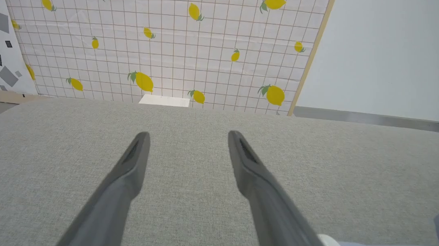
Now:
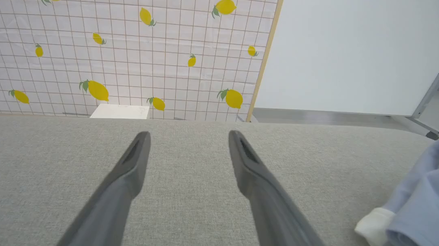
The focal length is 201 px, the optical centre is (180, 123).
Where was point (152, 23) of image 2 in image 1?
[199, 18]
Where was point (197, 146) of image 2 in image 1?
[250, 133]
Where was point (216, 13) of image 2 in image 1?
[265, 8]
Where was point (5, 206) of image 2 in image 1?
[97, 167]
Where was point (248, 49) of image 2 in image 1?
[294, 45]
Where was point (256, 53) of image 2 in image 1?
[303, 49]
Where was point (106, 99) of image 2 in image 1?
[151, 90]
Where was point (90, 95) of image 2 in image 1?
[137, 85]
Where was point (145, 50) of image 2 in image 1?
[191, 44]
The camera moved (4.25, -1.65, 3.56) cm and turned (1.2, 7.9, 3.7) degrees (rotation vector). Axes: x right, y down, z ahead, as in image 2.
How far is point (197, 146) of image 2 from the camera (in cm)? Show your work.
Match in image 1: (250, 133)
Lens distortion: small
Corrected for the turn = (250, 133) rotated by (-1.2, -7.9, -3.7) degrees = (221, 133)
Shift in x = 221 - 197 = 24 px
Pixels from centre = 221 - 180 = 41 px
Depth = (focal length * move right - pixels from centre * move ahead) / shift = (201 * 4.25 - 41 * 3.56) / 24 = (854.25 - 145.96) / 24 = 708.29 / 24 = 29.5 cm
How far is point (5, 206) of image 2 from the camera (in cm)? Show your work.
Match in image 1: (97, 167)
Lens distortion: too large to triangulate
Depth by eye: about 19.3 cm
